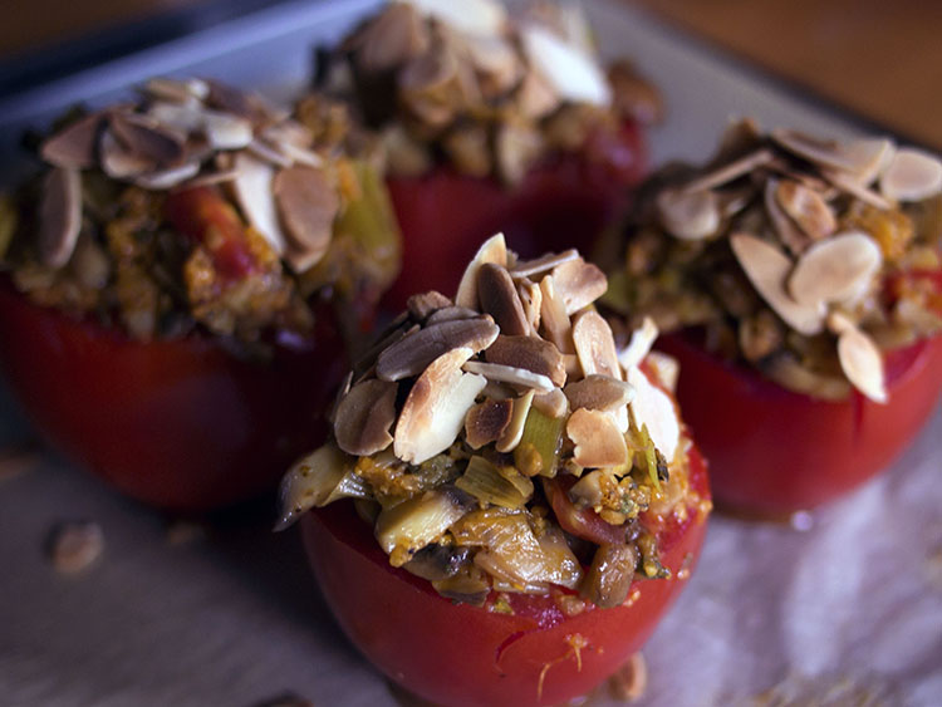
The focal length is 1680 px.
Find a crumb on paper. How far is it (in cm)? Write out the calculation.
Position in the image: (74, 545)
Opposite edges: (49, 560), (101, 530)
Size in the image = sqrt((101 - 49)**2 + (560 - 530)**2) = 60 px
Physical size ~ 1.2 cm
Distance = focal length * physical size / size in the image = 1680 * 1.2 / 60 = 33.6 cm
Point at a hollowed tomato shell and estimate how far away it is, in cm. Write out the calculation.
Position in the image: (510, 210)
Opposite edges: (405, 248), (646, 162)
Size in the image = sqrt((646 - 405)**2 + (248 - 162)**2) = 256 px
Physical size ~ 5.9 cm
Distance = focal length * physical size / size in the image = 1680 * 5.9 / 256 = 38.7 cm
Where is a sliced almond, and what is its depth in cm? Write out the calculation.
Position in the image: (433, 345)
Opposite edges: (376, 368), (494, 324)
Size in the image = sqrt((494 - 376)**2 + (368 - 324)**2) = 126 px
Physical size ~ 2.1 cm
Distance = focal length * physical size / size in the image = 1680 * 2.1 / 126 = 28.0 cm
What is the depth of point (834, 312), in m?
0.316
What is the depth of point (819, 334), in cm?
31.8
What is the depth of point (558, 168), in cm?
38.3
